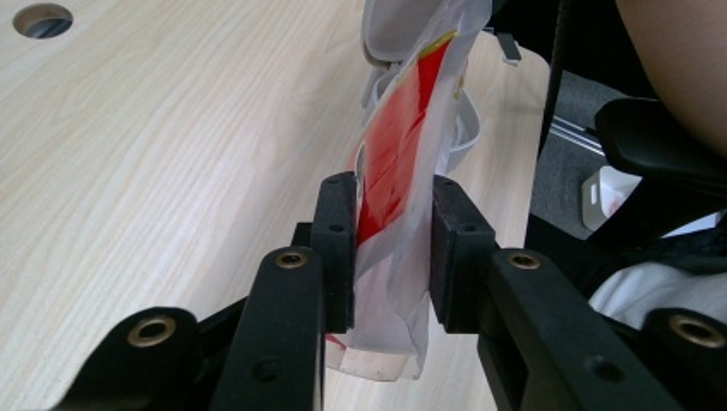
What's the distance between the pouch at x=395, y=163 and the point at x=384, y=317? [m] 0.04
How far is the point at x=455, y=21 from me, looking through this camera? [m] 0.10
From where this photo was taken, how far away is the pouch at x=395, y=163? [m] 0.10
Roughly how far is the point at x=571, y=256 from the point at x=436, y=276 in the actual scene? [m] 0.42
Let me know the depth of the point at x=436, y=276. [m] 0.09
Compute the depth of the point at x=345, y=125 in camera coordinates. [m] 0.37
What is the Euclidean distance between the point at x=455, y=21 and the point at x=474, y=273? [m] 0.07
